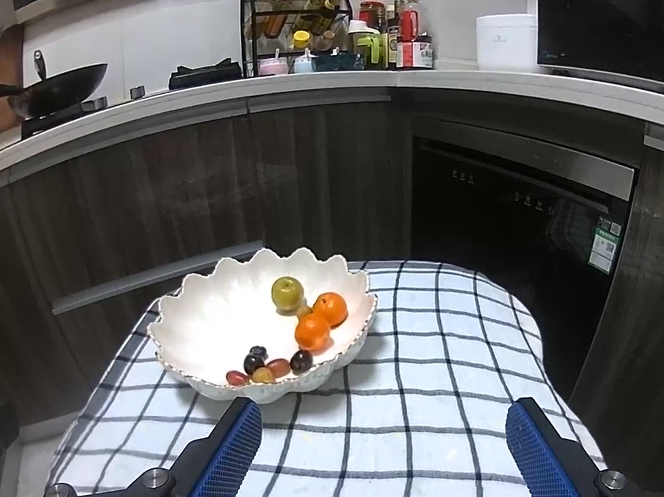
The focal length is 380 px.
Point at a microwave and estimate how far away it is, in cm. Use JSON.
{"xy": [634, 28], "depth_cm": 44.3}
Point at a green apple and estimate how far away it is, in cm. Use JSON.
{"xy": [288, 294], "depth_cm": 50.3}
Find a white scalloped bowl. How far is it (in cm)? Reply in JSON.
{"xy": [207, 316], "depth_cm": 49.0}
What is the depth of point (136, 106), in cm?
56.5
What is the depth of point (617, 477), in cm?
7.1
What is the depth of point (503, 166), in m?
0.665
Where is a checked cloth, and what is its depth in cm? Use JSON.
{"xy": [409, 475], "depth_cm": 31.2}
